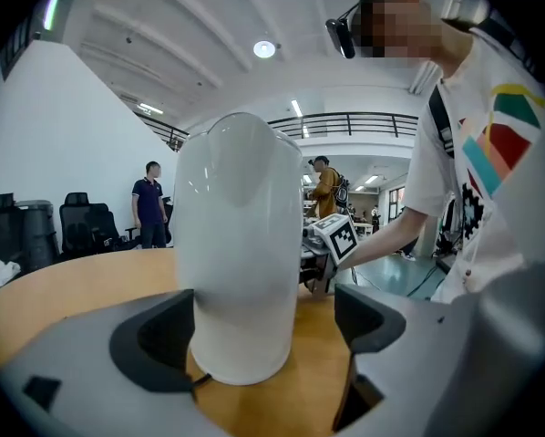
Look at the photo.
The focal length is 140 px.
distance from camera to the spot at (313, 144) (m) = 3.25
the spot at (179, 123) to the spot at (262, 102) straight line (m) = 4.44
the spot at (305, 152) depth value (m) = 3.40
